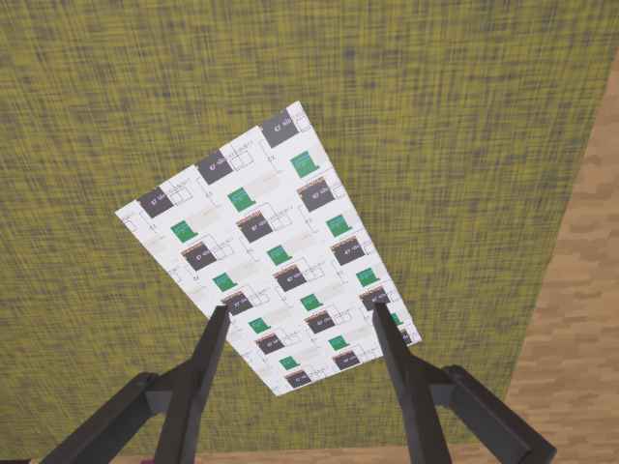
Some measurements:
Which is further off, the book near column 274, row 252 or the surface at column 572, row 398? surface at column 572, row 398
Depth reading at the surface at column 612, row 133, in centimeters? 104.9
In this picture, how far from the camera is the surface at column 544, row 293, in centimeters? 133.4
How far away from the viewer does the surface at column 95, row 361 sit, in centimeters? 34.8
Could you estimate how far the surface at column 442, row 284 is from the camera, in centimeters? 30.4
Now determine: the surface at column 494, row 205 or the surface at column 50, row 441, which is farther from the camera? surface at column 50, row 441
